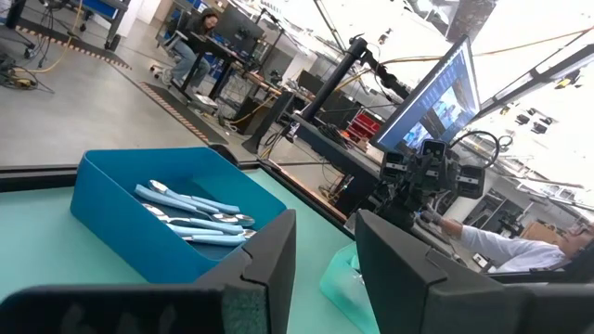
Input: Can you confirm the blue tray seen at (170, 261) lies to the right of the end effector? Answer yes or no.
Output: No.
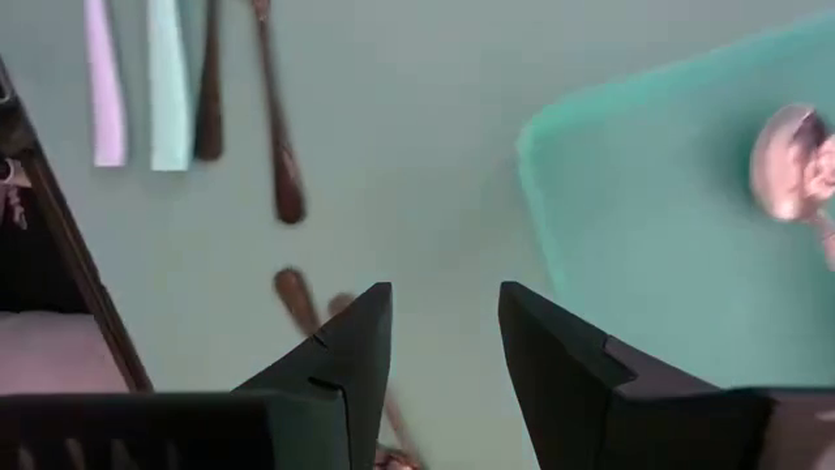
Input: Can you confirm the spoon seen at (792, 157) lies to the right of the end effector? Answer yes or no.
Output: Yes.
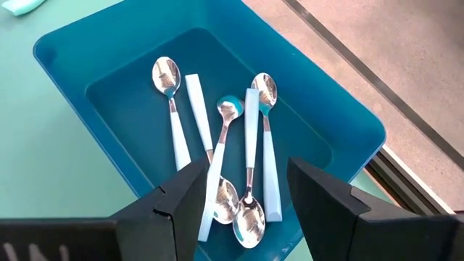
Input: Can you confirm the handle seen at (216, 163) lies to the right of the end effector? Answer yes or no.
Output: No.
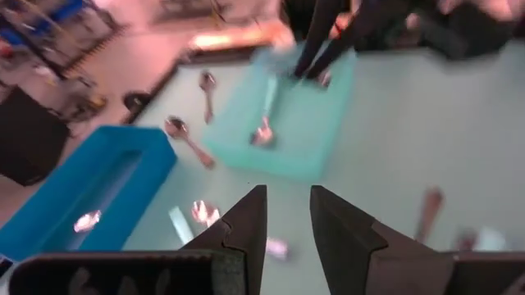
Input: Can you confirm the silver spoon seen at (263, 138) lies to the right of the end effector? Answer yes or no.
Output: No.
